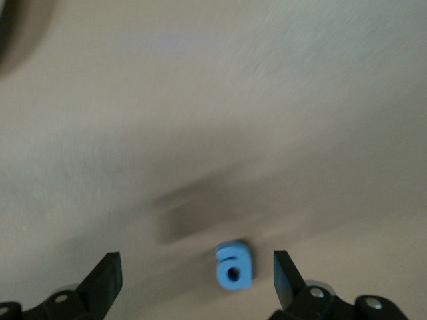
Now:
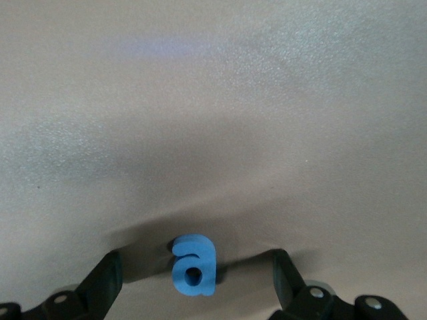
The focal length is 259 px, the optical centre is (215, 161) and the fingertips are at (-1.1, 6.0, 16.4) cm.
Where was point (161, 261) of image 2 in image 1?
[207, 264]
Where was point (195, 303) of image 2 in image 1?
[237, 295]
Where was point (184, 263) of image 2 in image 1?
[226, 265]
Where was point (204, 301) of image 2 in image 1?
[244, 293]
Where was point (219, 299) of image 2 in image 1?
[258, 290]
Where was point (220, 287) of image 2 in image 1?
[255, 281]
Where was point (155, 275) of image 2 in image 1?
[202, 276]
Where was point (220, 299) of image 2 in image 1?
[258, 290]
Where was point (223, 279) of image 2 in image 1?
[257, 274]
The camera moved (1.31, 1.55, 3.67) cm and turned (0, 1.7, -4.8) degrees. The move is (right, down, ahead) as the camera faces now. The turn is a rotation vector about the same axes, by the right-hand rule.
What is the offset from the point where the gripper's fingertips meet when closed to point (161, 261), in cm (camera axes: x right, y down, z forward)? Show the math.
Match in image 1: (207, 264)
Lens distortion: small
With the camera's turn undone = (207, 264) rotated by (0, -1.7, 4.8) degrees = (191, 263)
Parallax in x = 191 - 161 = 30 px
Pixels from centre = 191 - 215 = -24 px
Depth = (focal length * move right - pixels from centre * move ahead) / parallax = (259 * 1.31 - (-24) * 3.67) / 30 = (339.29 - (-88.08)) / 30 = 427.37 / 30 = 14.2 cm
Right of the camera = (x - centre x) * depth / focal length = (161 - 215) * 14.2 / 259 = -3.0 cm
Down from the camera = (y - centre y) * depth / focal length = (261 - 161) * 14.2 / 259 = 5.5 cm
Offset = (right, down, depth) - fingertips = (-3.0, 5.5, 14.2) - (-1.1, 6.0, 16.4) = (-1.9, -0.5, -2.2) cm
Is that point where the fingertips would close? yes
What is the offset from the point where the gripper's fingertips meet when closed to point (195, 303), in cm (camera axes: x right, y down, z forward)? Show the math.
Match in image 1: (237, 295)
Lens distortion: small
With the camera's turn undone = (237, 295) rotated by (0, -1.7, 4.8) degrees = (218, 296)
Parallax in x = 218 - 195 = 23 px
Pixels from centre = 218 - 215 = 3 px
Depth = (focal length * move right - pixels from centre * move ahead) / parallax = (259 * 1.31 - 3 * 3.67) / 23 = (339.29 - 11.01) / 23 = 328.28 / 23 = 14.3 cm
Right of the camera = (x - centre x) * depth / focal length = (195 - 215) * 14.3 / 259 = -1.1 cm
Down from the camera = (y - centre y) * depth / focal length = (303 - 161) * 14.3 / 259 = 7.8 cm
Offset = (right, down, depth) - fingertips = (-1.1, 7.8, 14.3) - (-1.1, 6.0, 16.4) = (0.0, 1.8, -2.1) cm
Is that point where the fingertips would close? maybe
